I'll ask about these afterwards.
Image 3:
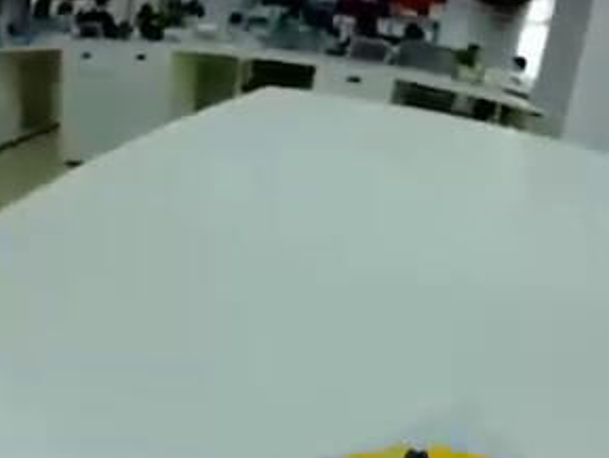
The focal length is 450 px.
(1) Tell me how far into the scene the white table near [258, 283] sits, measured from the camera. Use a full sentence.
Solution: The camera is separated from the white table near [258, 283] by 19.7 cm.
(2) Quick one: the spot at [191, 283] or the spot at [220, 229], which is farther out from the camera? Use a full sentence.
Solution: Between the spot at [220, 229] and the spot at [191, 283], the object deeper in the scene is the spot at [220, 229].
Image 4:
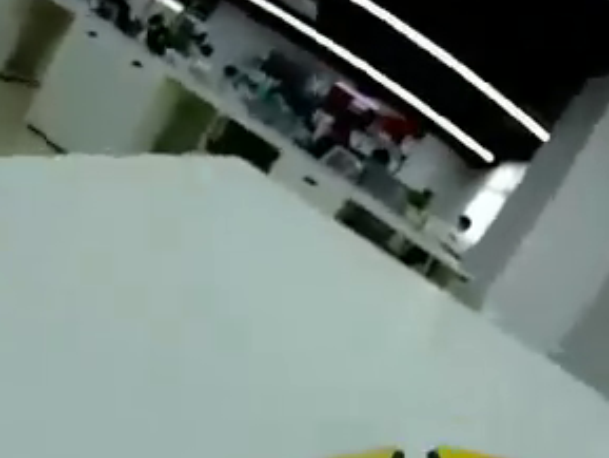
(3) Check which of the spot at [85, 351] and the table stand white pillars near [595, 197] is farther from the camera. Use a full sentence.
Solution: Checking the spot at [85, 351] against the table stand white pillars near [595, 197], the farther from the camera turns out to be the table stand white pillars near [595, 197].
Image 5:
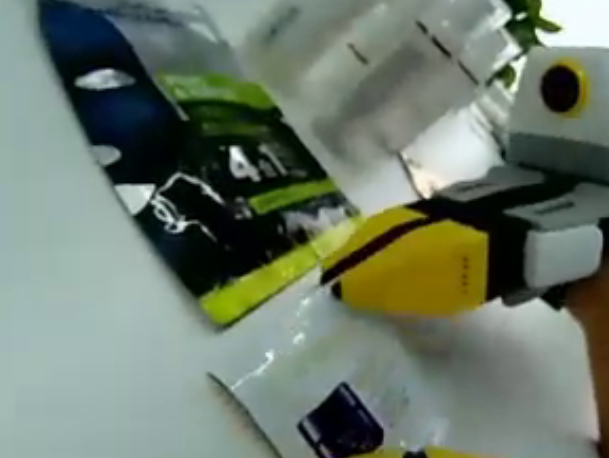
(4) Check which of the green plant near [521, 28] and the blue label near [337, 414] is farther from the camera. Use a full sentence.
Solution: Of the two, the green plant near [521, 28] and the blue label near [337, 414], the farther is the green plant.
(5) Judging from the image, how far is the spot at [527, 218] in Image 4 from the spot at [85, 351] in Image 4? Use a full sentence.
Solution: The distance separating the spot at [527, 218] in Image 4 and the spot at [85, 351] in Image 4 is roughly 280.2 cm.
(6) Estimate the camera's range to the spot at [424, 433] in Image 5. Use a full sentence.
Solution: The estimated depth of the spot at [424, 433] in Image 5 from the camera is 14.2 cm.
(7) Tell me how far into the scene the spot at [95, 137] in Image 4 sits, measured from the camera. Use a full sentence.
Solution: The camera's distance to the spot at [95, 137] in Image 4 comes out to 231.2 cm.
